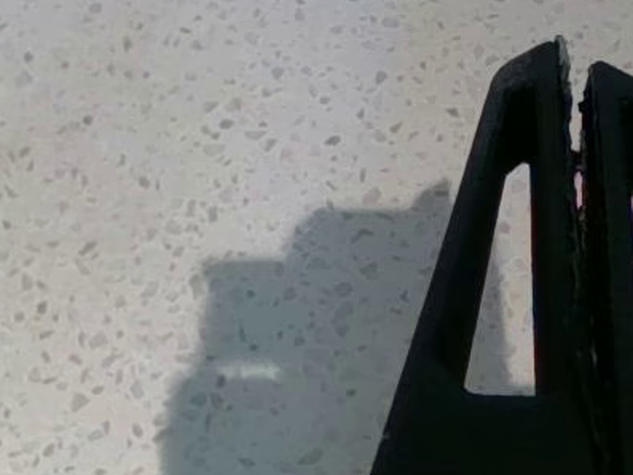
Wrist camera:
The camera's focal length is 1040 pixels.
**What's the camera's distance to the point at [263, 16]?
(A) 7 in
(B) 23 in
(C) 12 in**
(C)

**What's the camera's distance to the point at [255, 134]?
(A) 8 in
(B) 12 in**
(B)

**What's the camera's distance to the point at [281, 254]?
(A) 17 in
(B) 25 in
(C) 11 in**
(C)

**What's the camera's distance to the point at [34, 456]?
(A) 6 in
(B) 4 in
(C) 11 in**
(C)

